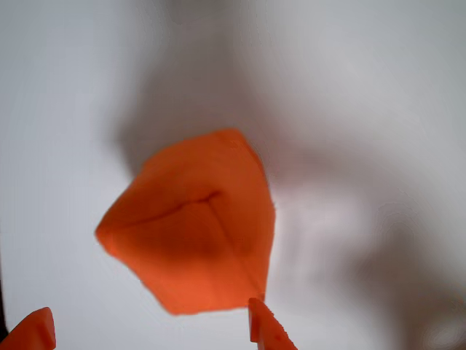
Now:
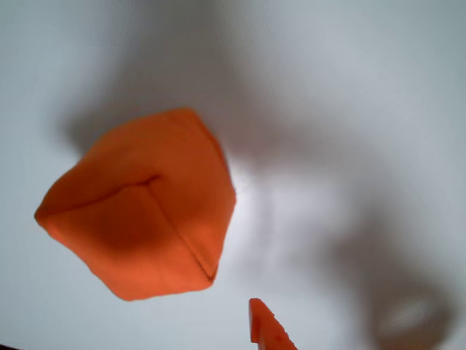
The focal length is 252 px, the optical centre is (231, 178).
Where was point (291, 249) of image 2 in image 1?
[324, 265]
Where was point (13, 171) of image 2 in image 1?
[71, 191]
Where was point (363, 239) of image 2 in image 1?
[397, 256]
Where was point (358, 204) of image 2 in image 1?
[390, 221]
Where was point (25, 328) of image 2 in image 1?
[67, 339]
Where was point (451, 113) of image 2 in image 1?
out of view
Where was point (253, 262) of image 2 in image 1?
[286, 278]
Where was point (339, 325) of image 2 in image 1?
[374, 346]
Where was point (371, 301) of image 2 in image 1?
[407, 321]
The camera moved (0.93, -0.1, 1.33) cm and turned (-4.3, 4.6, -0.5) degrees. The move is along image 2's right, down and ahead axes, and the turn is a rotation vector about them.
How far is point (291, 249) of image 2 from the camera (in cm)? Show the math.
Match in image 1: (324, 265)
Lens distortion: small
With the camera's turn undone = (324, 265) rotated by (4.3, -4.6, 0.5) degrees = (299, 243)
Shift in x = 299 - 291 = 8 px, too small to triangulate
Estimated depth ≈ 19.8 cm
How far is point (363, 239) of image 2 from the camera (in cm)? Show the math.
Match in image 1: (397, 256)
Lens distortion: small
With the camera's turn undone = (397, 256) rotated by (4.3, -4.6, 0.5) degrees = (366, 234)
Shift in y = 234 - 239 = -5 px, too small to triangulate
Estimated depth ≈ 19.6 cm
